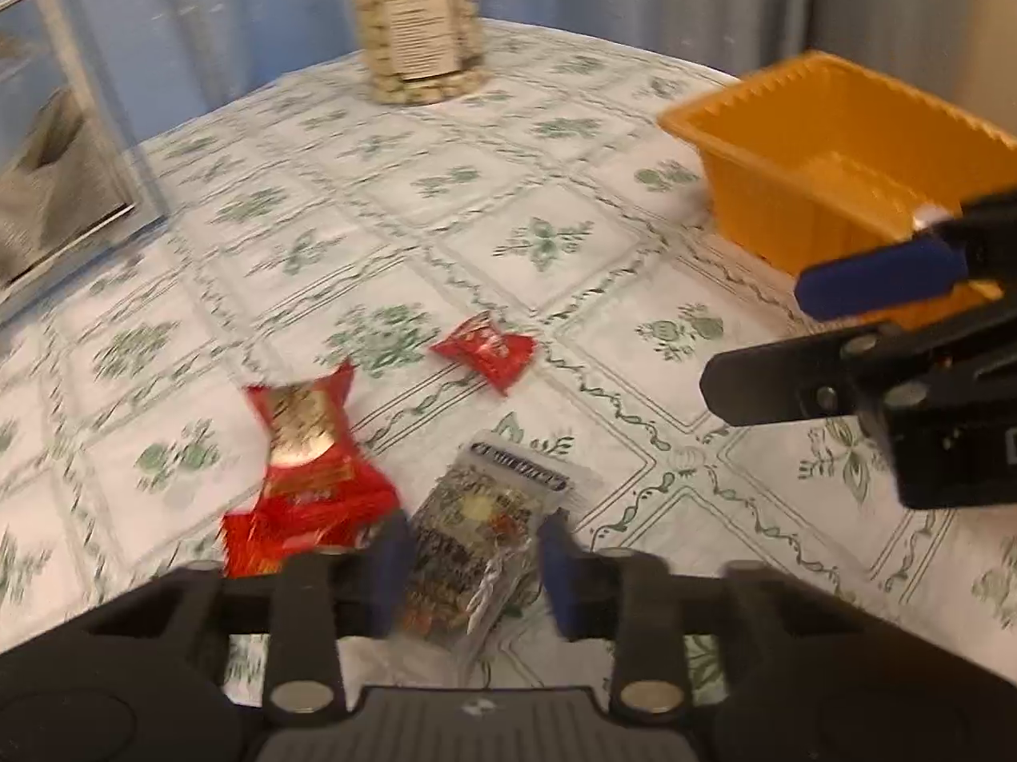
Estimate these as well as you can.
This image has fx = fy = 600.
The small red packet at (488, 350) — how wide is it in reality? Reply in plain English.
Approximately 22 mm.

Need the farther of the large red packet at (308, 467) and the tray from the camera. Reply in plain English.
The farther one is the tray.

